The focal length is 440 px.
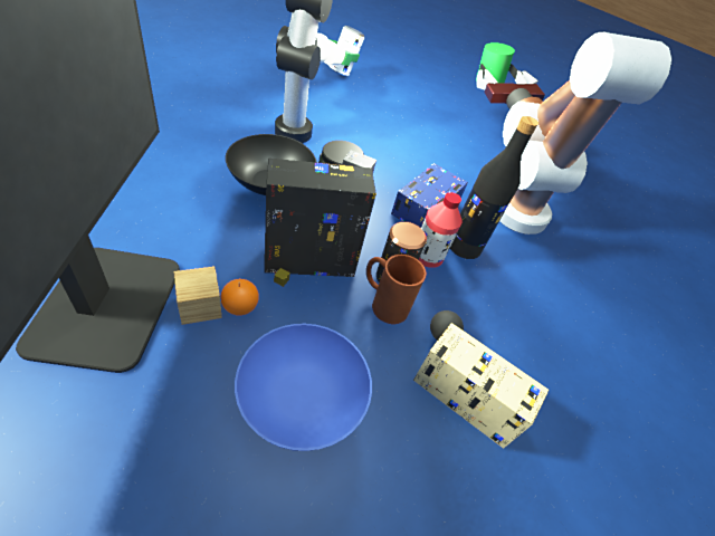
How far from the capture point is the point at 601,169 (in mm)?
1265

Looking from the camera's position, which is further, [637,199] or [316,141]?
[637,199]

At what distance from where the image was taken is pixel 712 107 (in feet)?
5.742

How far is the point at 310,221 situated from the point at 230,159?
328 millimetres

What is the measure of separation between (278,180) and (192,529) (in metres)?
0.471

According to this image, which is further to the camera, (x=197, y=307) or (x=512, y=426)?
(x=197, y=307)

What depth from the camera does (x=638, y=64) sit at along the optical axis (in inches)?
27.95

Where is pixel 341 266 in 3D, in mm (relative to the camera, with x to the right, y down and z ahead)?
(-30, -3, 799)

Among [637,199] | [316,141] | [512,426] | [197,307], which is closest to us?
[512,426]

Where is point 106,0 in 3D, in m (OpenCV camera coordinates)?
(-0.316, -0.337, 0.548)

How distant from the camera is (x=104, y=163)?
1.993ft

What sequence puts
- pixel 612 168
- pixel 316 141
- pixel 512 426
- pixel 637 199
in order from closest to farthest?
pixel 512 426
pixel 316 141
pixel 637 199
pixel 612 168

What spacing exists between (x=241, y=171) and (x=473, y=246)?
51.8 centimetres

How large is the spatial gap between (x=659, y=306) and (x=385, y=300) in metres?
0.623

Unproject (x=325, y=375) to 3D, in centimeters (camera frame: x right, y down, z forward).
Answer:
(-4.9, 16.8, 67.8)

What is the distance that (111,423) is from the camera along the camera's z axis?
0.582 meters

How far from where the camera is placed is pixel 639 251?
1.037 metres

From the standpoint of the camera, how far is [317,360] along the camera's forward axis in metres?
0.688

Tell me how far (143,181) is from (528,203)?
0.827 m

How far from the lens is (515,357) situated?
0.770m

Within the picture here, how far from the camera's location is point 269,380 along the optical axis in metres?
0.655

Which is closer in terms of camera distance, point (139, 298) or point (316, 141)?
point (139, 298)

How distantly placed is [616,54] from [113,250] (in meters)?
0.897
